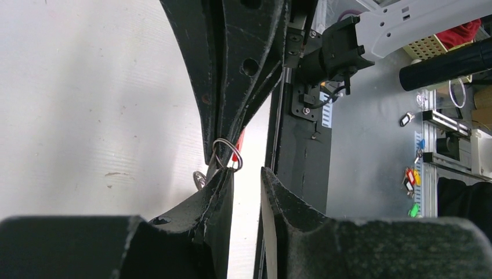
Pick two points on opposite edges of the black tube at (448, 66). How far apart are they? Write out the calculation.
Real size ≈ 6.2 cm
Edges: (444, 54), (452, 79)
Size in the image = √((452 - 444)² + (79 - 54)²) = 26 px
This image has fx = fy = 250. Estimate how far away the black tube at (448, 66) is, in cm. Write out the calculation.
Distance = focal length · real size / size in the image = 250 · 6.2 / 26 = 59.6 cm
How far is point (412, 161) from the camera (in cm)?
67.8
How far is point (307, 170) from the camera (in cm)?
49.1
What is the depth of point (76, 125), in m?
0.31
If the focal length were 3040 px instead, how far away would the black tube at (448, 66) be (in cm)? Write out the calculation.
Distance = focal length · real size / size in the image = 3040 · 6.2 / 26 = 724.9 cm
